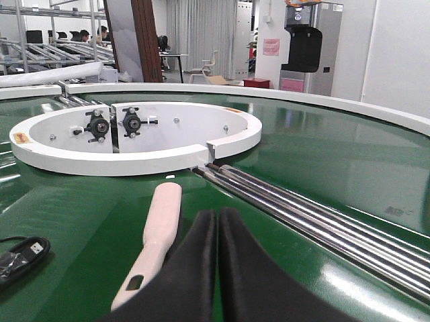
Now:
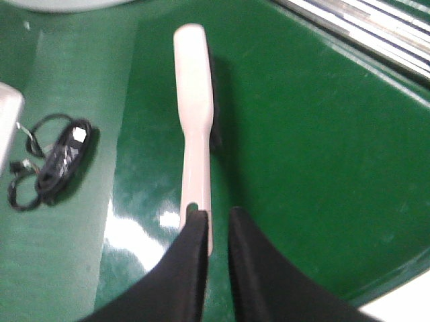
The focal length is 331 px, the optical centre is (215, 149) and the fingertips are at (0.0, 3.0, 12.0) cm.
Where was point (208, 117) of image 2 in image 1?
[171, 234]
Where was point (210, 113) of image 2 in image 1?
[173, 232]
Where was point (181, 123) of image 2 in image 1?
[144, 237]
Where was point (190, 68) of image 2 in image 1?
[164, 203]
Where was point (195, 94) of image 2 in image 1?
[163, 219]
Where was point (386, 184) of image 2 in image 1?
out of view
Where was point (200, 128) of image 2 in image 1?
[161, 239]
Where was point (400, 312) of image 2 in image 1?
out of view
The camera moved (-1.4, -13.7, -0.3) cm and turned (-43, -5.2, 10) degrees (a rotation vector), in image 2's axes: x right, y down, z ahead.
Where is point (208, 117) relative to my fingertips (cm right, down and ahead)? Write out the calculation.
Same point in image 1: (171, 234)
Lens distortion: small
With the camera's turn undone = (171, 234) rotated by (43, 5.2, -10) degrees = (193, -25)
Shift in y = -25 − 117 = -142 px
Pixels from centre = -25 − 149 = -174 px
Depth = (focal length × move down − pixels from centre × move ahead) ÷ shift = (331 × (-13.7) − (-174) × (-0.3)) ÷ (-142) = (-4534.7 − 52.2) ÷ (-142) = -4586.9 ÷ (-142) = 32.3 cm
Right of the camera = (x − centre x) × depth ÷ focal length = (208 − 215) × 32.3 ÷ 331 = -0.7 cm
Down from the camera = (y − centre y) × depth ÷ focal length = (117 − 149) × 32.3 ÷ 331 = -3.1 cm
Offset = (right, down, depth) − fingertips = (-0.7, -3.1, 32.3) − (0.0, 3.0, 12.0) = (-0.7, -6.1, 20.3) cm
Between the fingers? no
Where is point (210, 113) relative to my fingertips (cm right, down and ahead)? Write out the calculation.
Same point in image 1: (173, 232)
Lens distortion: small
With the camera's turn undone = (173, 232) rotated by (43, 5.2, -10) degrees = (194, -28)
Shift in y = -28 − 113 = -141 px
Pixels from centre = -28 − 149 = -177 px
Depth = (focal length × move down − pixels from centre × move ahead) ÷ shift = (331 × (-13.7) − (-177) × (-0.3)) ÷ (-141) = (-4534.7 − 53.1) ÷ (-141) = -4587.8 ÷ (-141) = 32.5 cm
Right of the camera = (x − centre x) × depth ÷ focal length = (210 − 215) × 32.5 ÷ 331 = -0.5 cm
Down from the camera = (y − centre y) × depth ÷ focal length = (113 − 149) × 32.5 ÷ 331 = -3.5 cm
Offset = (right, down, depth) − fingertips = (-0.5, -3.5, 32.5) − (0.0, 3.0, 12.0) = (-0.5, -6.5, 20.5) cm
Between the fingers? no
